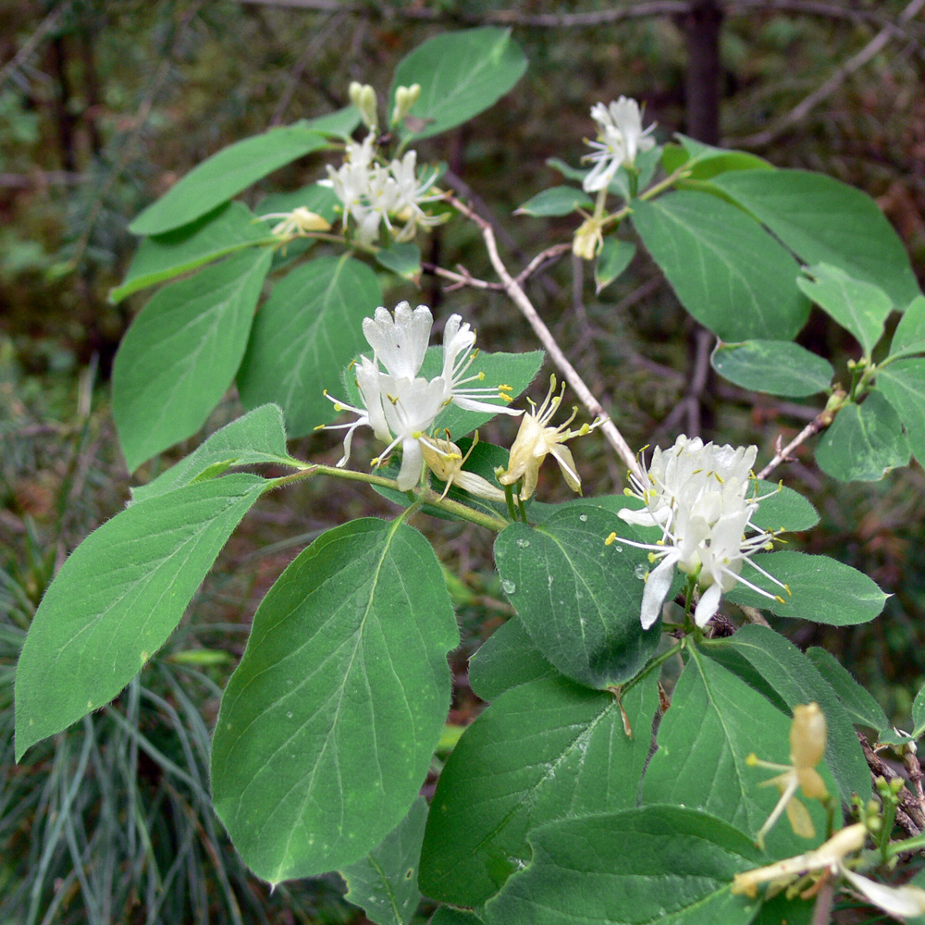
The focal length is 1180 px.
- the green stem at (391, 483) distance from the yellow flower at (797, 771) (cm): 7
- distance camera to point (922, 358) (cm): 20
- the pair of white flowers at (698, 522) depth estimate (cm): 15
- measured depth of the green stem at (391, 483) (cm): 17
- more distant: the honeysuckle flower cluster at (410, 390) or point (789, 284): point (789, 284)
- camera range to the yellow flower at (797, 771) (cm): 13
